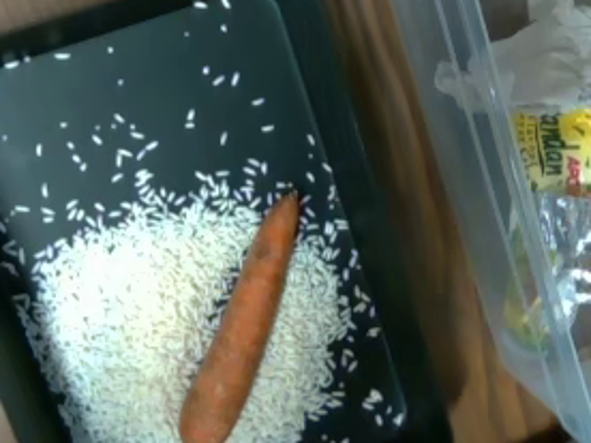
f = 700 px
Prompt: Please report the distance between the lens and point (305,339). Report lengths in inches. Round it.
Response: about 14 inches

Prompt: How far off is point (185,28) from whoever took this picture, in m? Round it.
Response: about 0.32 metres

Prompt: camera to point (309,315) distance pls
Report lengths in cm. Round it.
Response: about 37 centimetres

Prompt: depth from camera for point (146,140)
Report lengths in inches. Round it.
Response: about 13 inches

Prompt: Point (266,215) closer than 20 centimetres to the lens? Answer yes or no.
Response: no

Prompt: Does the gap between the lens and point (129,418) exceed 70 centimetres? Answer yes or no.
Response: no

